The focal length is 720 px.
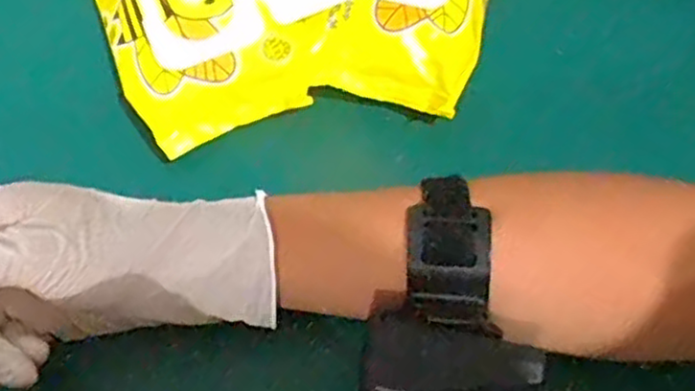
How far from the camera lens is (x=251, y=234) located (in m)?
0.314

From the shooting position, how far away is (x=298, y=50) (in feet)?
1.290

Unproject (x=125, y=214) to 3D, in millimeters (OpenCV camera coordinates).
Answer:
(-98, 8, 310)

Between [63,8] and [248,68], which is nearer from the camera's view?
[248,68]

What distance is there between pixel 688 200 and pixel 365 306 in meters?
0.148

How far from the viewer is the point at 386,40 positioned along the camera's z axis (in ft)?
1.312

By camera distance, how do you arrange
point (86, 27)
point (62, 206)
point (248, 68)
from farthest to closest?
point (86, 27) > point (248, 68) > point (62, 206)

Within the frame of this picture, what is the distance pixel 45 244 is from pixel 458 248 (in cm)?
17.4

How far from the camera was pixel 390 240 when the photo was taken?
1.049 feet

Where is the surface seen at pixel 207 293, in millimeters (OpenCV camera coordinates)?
(-62, 43, 313)

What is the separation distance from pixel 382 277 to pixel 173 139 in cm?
14.5

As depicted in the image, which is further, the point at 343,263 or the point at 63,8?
the point at 63,8

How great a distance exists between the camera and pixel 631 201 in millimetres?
324

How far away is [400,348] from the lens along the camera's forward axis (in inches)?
13.30

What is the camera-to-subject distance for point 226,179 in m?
0.437

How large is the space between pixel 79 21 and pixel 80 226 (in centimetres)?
18.9

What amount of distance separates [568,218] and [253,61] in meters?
0.183

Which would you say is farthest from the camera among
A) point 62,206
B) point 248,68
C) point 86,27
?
point 86,27

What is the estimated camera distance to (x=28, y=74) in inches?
16.27

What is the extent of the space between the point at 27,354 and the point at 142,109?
145 millimetres

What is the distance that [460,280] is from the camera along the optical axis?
1.036 feet

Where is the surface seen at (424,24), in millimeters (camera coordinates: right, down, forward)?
(43, -96, 402)

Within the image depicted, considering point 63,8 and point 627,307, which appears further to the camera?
point 63,8
